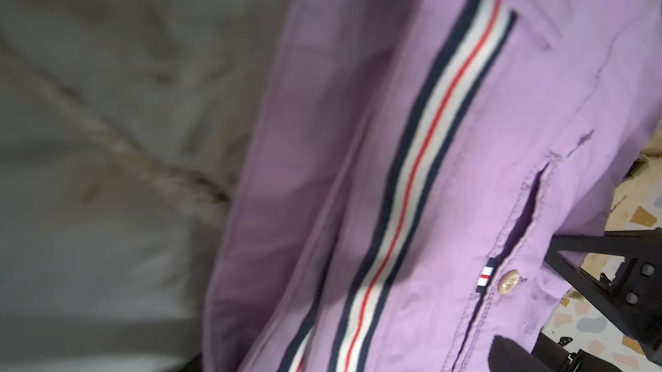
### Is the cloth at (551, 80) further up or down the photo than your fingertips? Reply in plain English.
In the photo, the cloth at (551, 80) appears further up.

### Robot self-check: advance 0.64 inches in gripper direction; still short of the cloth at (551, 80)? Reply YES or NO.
YES

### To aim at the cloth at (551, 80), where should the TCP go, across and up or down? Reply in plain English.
That's 2.6 inches right and 3.1 inches up.

